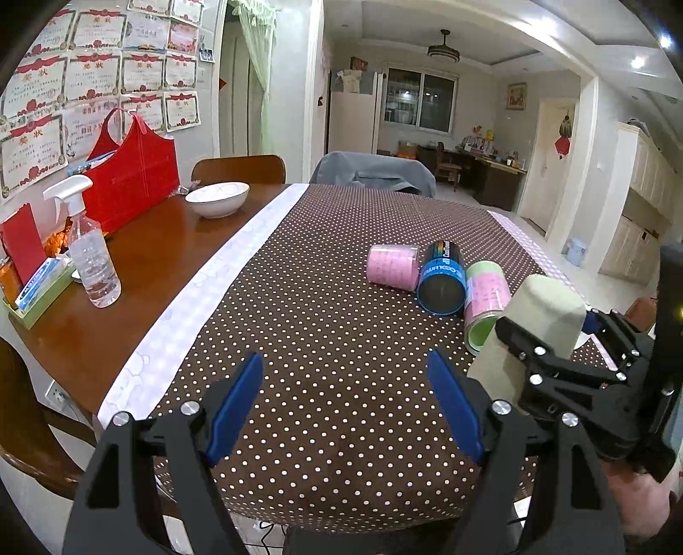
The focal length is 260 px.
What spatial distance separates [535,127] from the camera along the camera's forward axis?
8.719ft

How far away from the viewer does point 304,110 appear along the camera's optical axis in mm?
1945

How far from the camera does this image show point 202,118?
3.516 feet

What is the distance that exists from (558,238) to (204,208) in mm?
3601

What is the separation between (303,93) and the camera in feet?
6.054

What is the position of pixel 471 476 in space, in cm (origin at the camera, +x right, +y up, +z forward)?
(10.8, -16.2, 16.1)

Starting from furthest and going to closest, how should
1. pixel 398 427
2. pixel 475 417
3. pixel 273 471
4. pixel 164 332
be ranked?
pixel 164 332
pixel 398 427
pixel 273 471
pixel 475 417

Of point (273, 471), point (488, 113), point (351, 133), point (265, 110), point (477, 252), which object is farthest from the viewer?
point (488, 113)

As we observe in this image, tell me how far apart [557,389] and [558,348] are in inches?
2.36

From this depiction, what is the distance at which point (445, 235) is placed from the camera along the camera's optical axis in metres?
0.564

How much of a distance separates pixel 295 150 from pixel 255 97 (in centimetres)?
65.2

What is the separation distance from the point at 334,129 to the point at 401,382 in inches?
154.90

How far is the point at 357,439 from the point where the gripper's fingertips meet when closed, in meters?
0.115

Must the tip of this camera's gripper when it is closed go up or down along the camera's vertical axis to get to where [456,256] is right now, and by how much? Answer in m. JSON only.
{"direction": "up", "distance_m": 0.078}

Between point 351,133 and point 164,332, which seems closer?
point 164,332

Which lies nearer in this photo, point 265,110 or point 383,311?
point 383,311

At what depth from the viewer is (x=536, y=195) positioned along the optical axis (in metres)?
3.121

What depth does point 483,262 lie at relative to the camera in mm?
341

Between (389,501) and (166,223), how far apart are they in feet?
2.337

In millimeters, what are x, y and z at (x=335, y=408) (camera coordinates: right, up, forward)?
(-8, -110, 221)

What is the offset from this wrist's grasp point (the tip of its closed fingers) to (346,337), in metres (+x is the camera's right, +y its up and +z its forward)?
(0.003, -0.022, 0.165)

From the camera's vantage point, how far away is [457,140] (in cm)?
424.3

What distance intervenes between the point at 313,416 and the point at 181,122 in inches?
54.35

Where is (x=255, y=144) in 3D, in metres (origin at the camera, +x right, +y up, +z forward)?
(-0.812, 1.301, 2.054)

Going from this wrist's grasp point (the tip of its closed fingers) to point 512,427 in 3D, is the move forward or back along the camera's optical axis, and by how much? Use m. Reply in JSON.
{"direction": "back", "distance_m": 0.071}

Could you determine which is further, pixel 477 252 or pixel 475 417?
pixel 477 252

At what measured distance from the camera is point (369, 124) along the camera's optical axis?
3.263 meters
